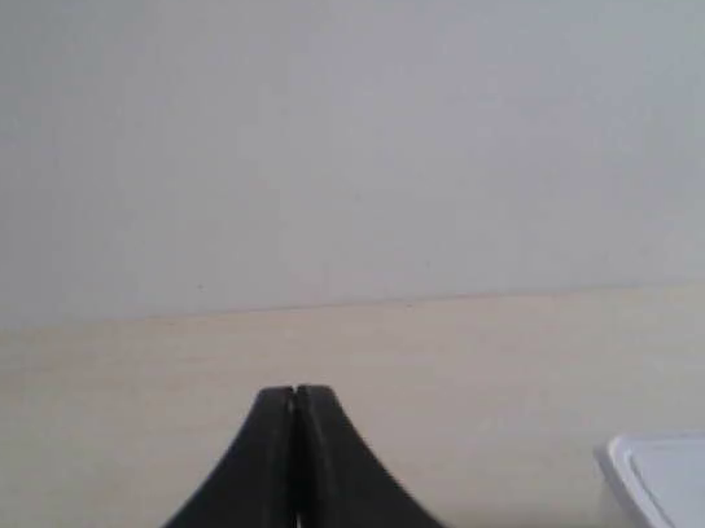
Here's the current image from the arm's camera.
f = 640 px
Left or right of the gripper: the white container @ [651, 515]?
right
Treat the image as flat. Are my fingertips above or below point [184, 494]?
above
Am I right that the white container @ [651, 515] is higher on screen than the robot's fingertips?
no
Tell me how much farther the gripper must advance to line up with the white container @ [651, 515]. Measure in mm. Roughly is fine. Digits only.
165
